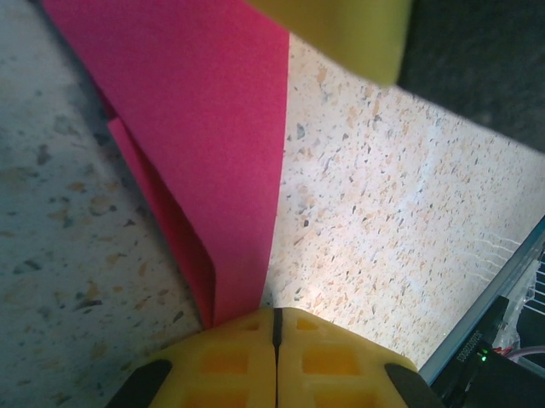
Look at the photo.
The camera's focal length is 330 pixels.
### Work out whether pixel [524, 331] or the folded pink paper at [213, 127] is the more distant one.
Probably pixel [524, 331].

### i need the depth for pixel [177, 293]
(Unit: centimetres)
Around 6.9 centimeters.

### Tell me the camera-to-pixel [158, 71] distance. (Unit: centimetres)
Looks like 5.0 centimeters.

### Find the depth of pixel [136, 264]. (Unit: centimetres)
6.1 centimeters from the camera.

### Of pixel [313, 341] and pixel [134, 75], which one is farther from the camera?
Pixel [313, 341] is farther.

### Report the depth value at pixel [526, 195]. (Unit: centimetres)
Estimated at 29.2 centimeters.

